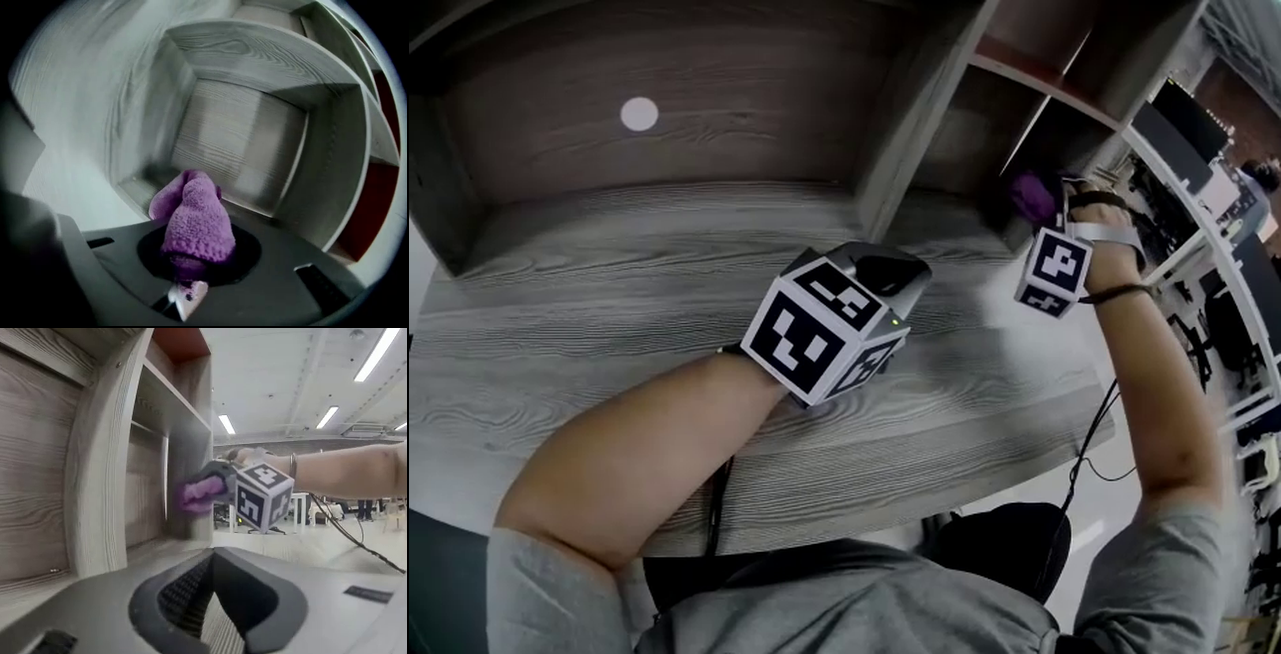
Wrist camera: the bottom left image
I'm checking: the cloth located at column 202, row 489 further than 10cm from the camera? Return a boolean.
true

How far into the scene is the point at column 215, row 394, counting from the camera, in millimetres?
Close to 2983mm.

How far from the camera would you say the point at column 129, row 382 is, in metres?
That's 0.123m.

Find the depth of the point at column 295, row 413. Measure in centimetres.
Close to 340.5cm.

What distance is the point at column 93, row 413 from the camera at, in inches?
It's roughly 5.7in from the lens.

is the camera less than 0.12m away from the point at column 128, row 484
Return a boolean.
false

